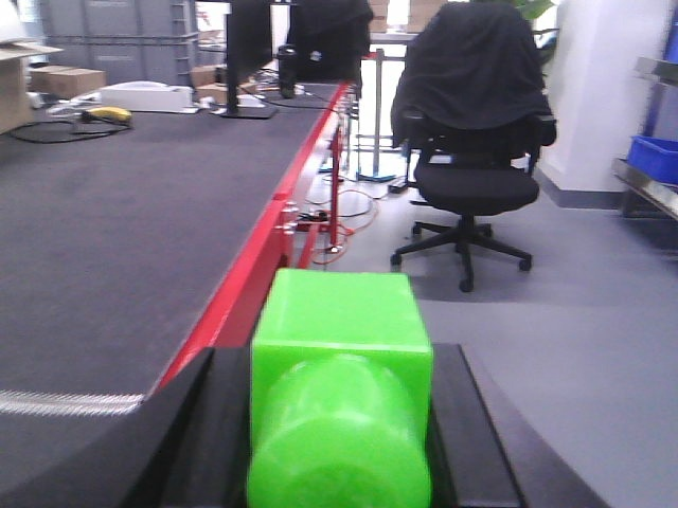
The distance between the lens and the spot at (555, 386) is 2099 millimeters.
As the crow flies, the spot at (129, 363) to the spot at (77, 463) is 517 millimeters.
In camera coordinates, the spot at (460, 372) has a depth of 102 millimeters.
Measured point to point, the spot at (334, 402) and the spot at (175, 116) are 1828 millimeters apart.
